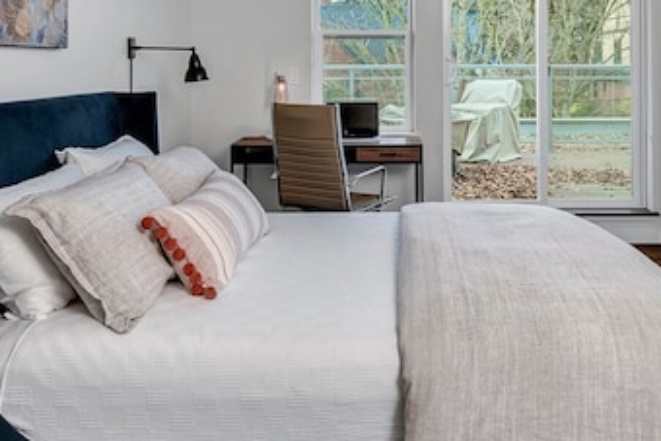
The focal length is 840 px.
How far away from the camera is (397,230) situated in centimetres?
318

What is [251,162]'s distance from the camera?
553 cm

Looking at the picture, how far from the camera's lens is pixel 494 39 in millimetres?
5938

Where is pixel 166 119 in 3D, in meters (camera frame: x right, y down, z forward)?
(-0.96, -0.59, 5.11)

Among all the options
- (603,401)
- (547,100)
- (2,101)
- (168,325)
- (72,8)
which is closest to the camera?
(603,401)

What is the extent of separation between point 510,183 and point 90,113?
3563 mm

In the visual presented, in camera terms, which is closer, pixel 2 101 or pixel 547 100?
pixel 2 101

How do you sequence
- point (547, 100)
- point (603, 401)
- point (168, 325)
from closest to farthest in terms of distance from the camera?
1. point (603, 401)
2. point (168, 325)
3. point (547, 100)

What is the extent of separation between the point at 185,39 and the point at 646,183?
11.0 ft

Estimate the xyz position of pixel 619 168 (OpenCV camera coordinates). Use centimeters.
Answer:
(211, -39, 601)

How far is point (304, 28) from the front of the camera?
19.2 ft

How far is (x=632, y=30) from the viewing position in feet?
19.3

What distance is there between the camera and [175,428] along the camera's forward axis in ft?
5.83

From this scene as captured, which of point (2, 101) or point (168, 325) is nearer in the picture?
point (168, 325)

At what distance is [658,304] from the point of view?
1847mm

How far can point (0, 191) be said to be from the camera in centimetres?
215

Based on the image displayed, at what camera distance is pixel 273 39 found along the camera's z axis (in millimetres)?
5870

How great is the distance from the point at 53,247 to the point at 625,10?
197 inches

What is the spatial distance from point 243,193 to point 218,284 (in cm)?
94

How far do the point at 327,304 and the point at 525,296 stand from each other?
19.3 inches

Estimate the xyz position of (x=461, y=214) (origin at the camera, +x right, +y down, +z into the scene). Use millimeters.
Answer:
(494, -22, 3133)

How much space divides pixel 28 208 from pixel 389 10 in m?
4.32

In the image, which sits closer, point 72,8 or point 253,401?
point 253,401
